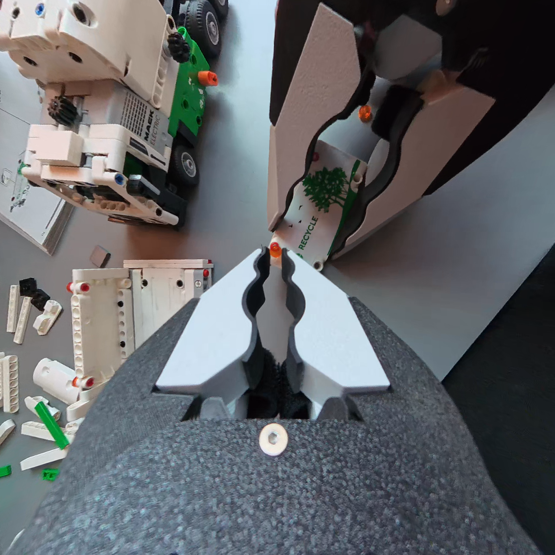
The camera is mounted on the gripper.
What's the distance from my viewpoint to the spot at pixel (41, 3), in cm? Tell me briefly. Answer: About 10.7 centimetres.
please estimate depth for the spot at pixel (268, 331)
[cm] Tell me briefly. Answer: Estimated at 17.5 centimetres.
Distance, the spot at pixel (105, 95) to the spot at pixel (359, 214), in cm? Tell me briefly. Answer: I'd say 15.4 centimetres.
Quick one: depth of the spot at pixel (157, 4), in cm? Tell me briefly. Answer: Approximately 13.3 centimetres.
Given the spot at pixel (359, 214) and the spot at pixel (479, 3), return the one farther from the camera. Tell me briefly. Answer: The spot at pixel (359, 214) is further away.
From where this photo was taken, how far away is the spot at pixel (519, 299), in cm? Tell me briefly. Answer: About 13.5 centimetres.
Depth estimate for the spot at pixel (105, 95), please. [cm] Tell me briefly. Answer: It's roughly 12.7 centimetres from the lens.
